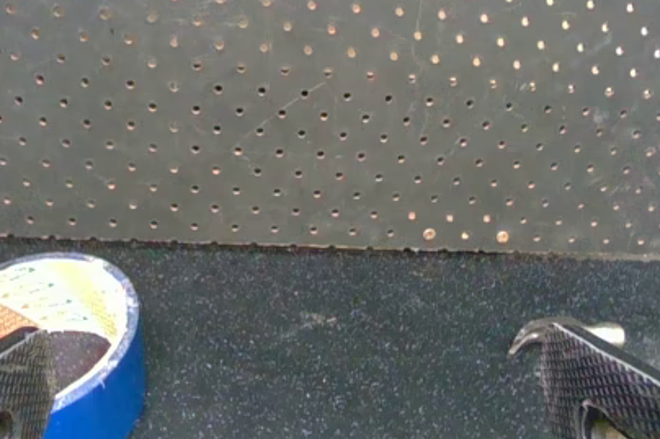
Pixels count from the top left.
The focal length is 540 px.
How should the TCP move vertically in its camera image, up or down, to point straight at the tape roll @ (108,397)? Return JSON.
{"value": "down"}
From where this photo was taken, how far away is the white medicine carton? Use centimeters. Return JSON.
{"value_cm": null}
